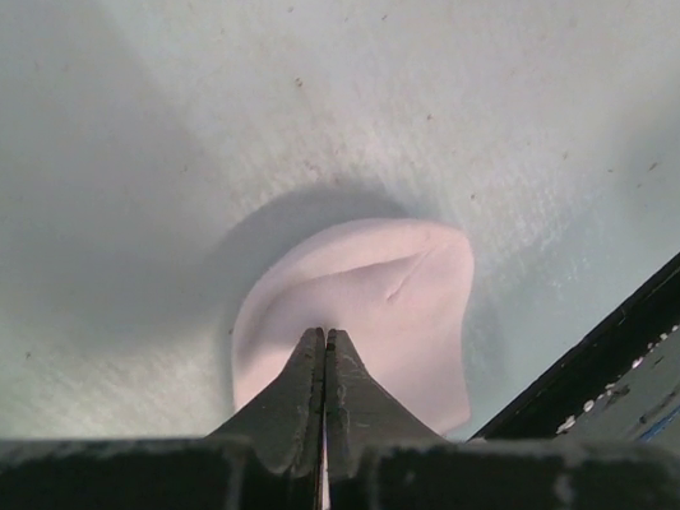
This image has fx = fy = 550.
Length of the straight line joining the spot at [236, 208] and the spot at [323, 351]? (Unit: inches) approx. 1.8 in
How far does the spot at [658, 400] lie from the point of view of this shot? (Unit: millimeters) approx. 291 mm
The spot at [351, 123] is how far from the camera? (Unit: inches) approx. 5.9 in
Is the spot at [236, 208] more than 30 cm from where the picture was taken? no
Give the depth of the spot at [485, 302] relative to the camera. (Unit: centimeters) approx. 20.3 cm
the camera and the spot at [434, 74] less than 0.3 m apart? yes
